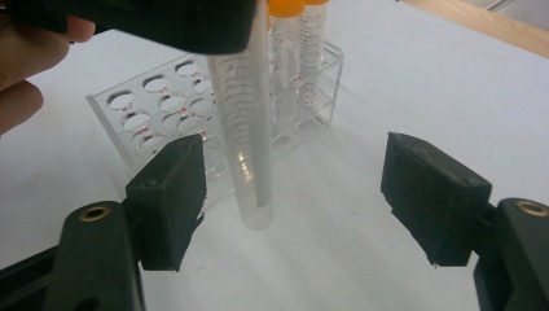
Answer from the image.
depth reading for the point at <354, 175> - 219 mm.
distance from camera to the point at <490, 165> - 220 mm.
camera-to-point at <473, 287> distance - 169 mm.
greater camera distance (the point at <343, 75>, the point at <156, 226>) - The point at <343, 75>.
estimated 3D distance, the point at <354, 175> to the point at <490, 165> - 108 mm.
